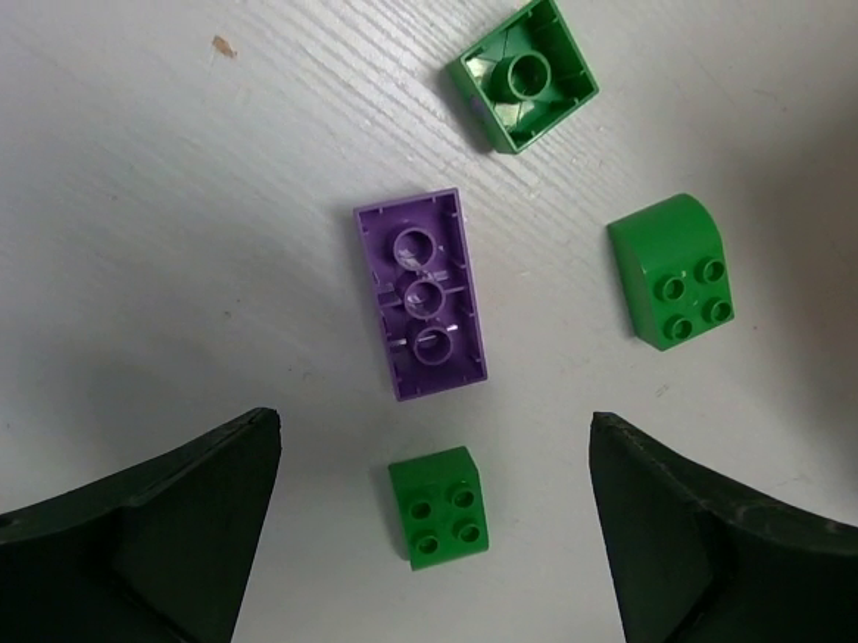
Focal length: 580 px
Suppose the rounded green lego at (671, 272) and the upturned green lego at (526, 75) trade spots. Would the rounded green lego at (671, 272) then be the one farther right in the image?
a: yes
b: no
b
Using column numbers that increase to the right, is the column of the upturned green lego at (526, 75) the bigger number compared with the rounded green lego at (671, 272)?
a: no
b: yes
a
If this photo were turned upside down, which would then appear lower in it: the small green lego at (439, 508) or the upturned purple lego at (424, 312)?
a: the small green lego
b: the upturned purple lego
b
Suppose the image is rotated 180 degrees. Which of the small green lego at (439, 508) or the upturned green lego at (526, 75) would end up nearer the top edge?
a: the small green lego
b: the upturned green lego
a
